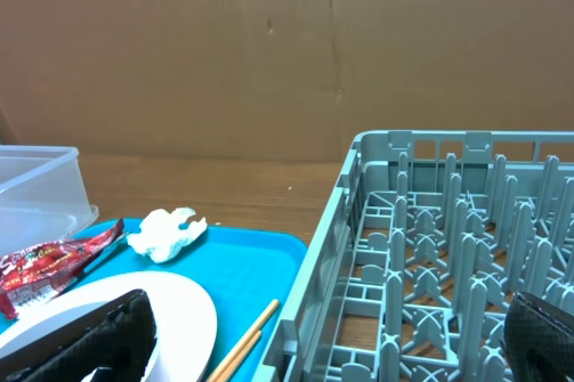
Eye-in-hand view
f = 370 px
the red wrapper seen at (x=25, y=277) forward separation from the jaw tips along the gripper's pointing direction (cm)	20.8
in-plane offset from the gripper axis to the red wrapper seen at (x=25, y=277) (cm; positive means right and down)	-29.4, 16.7
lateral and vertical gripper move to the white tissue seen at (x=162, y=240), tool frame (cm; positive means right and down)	-18.4, 16.3
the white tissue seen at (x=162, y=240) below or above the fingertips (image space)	above
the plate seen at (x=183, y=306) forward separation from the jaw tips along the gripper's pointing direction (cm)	17.7
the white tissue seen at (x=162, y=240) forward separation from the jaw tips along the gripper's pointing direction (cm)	26.8
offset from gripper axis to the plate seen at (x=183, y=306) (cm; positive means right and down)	-12.9, 17.1
